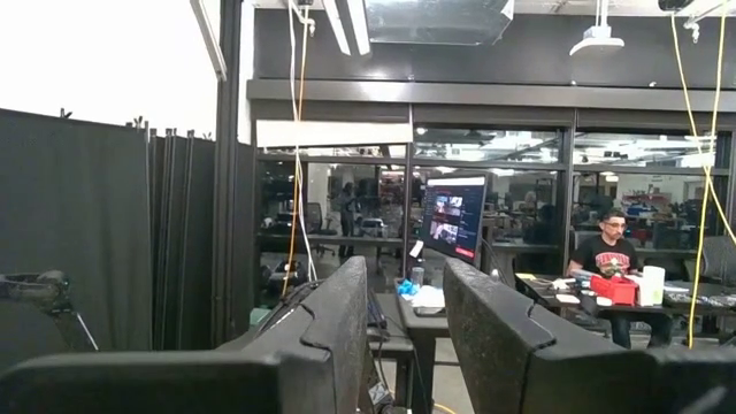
Q1. distance from camera to the seated person at pixel column 604, row 259, in centimeters? Answer in JSON.
A1. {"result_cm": 264}

Q2. How far away from the viewer does the surface at column 473, row 58 sit, in centimeters? Answer in JSON.
A2. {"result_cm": 362}

Q3. Checking: how far is the surface at column 380, row 140 from my camera right now, in centimeters? Answer in JSON.
A3. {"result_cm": 377}

Q4. how far apart the surface at column 258, row 136 and the seated person at pixel column 604, row 259
Report lengths in centimeters. Answer in JSON.
A4. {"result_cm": 328}

Q5. For this image, determine the depth of the surface at column 300, row 240. Report lengths in centimeters. Answer in JSON.
A5. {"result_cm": 375}

